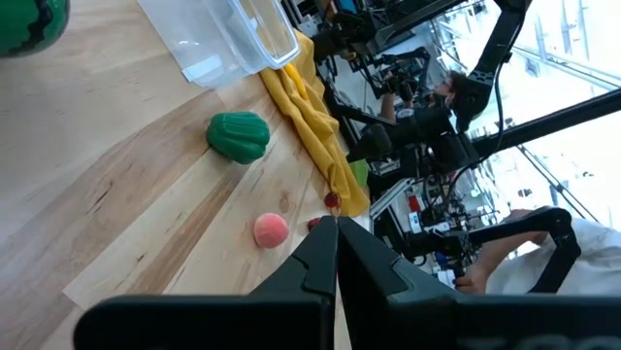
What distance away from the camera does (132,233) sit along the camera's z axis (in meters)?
0.192

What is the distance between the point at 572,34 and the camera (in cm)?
361.0

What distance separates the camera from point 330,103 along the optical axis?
2.417 ft

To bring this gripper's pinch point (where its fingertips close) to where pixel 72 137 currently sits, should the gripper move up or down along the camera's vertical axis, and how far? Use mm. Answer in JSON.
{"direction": "up", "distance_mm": 42}

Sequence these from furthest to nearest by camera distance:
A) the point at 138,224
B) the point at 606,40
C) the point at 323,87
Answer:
the point at 606,40 > the point at 323,87 > the point at 138,224

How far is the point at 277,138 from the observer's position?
0.430m

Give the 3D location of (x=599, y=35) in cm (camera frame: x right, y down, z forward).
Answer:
(315.3, -156.9, 343.1)

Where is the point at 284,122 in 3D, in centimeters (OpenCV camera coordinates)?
(-4.2, -8.2, 47.1)

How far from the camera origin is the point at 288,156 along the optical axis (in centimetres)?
44.4

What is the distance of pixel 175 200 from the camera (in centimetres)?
23.1

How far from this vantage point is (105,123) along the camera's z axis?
19.9cm

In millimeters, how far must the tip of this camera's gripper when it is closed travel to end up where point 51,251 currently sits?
144

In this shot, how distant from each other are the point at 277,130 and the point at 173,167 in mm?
214

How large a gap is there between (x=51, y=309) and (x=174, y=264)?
7.4cm

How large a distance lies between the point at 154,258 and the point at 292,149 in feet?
0.944

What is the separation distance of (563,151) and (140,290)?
452.8cm

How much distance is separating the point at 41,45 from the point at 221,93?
0.198 metres

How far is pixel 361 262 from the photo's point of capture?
0.072m

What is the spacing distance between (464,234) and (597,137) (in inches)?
140.62

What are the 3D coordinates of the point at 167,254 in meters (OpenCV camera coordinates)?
(-0.098, 0.051, 0.210)

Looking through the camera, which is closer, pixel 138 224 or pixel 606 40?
pixel 138 224

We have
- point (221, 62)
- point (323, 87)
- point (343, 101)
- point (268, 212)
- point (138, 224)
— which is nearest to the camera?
point (138, 224)

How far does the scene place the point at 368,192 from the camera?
812mm

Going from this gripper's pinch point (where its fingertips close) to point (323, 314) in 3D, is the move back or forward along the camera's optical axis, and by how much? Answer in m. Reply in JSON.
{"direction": "back", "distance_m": 0.074}

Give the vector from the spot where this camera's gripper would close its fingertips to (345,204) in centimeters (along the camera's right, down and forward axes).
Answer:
(4.8, 2.8, 45.0)

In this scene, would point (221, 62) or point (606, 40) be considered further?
point (606, 40)

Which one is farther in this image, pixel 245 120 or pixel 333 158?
pixel 333 158
